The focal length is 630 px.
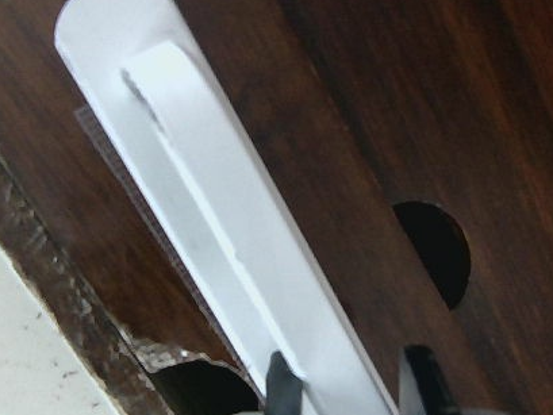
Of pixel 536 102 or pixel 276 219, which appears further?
pixel 536 102

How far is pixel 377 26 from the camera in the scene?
0.180 meters

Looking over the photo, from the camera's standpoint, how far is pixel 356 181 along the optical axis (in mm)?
182

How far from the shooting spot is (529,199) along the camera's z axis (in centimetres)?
19.2

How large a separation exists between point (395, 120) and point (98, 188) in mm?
85

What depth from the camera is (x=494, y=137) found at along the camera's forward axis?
0.188 m

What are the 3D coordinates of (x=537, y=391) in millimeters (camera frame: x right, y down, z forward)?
(84, 59, 198)

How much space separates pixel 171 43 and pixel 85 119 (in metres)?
0.046

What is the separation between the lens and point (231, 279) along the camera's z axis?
0.497 feet

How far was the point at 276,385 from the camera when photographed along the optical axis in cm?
12.8

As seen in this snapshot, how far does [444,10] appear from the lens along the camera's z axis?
183 mm

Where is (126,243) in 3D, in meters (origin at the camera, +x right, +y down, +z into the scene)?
(-0.040, 0.010, 0.170)

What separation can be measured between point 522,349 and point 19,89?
0.538ft

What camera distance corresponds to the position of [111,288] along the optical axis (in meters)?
0.170

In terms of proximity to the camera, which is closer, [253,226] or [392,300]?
[253,226]

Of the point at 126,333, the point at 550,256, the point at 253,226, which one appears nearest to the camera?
the point at 253,226

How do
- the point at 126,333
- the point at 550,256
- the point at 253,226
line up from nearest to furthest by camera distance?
the point at 253,226
the point at 126,333
the point at 550,256

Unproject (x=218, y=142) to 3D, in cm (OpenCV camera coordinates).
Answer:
(-1.2, -1.3, 13.0)

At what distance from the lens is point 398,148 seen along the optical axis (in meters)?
0.184

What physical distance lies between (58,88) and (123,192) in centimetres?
3.1

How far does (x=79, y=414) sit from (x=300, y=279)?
85 millimetres

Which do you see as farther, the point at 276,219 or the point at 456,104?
the point at 456,104

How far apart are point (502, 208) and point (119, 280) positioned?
11.4 centimetres
